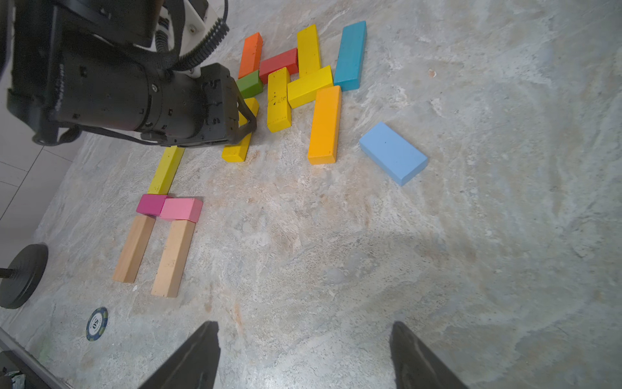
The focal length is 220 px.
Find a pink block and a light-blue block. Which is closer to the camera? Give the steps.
Pink block: pixel (180, 208), depth ~ 30.1 cm
Light-blue block: pixel (400, 159), depth ~ 20.0 cm
Depths: 20.0 < 30.1
Answer: light-blue block
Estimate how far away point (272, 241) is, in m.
0.243
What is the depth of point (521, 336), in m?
0.144
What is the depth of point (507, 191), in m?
0.173
